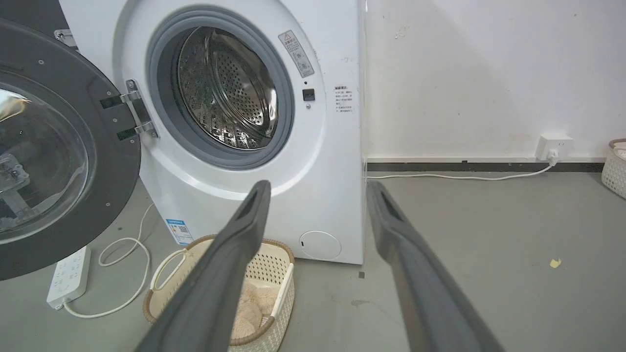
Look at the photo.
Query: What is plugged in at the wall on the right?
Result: A white cable
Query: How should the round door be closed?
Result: Swing it gently on its hinge and check that nothing is caught in the opening before pressing it shut.
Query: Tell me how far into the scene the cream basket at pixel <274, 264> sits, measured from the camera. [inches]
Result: 24.3in
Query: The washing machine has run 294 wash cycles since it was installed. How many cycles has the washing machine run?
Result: The washing machine has run 294 wash cycles.
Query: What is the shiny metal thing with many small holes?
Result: The washing machine's drum
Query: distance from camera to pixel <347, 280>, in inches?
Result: 25.9in
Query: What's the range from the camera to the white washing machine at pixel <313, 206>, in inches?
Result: 22.7in
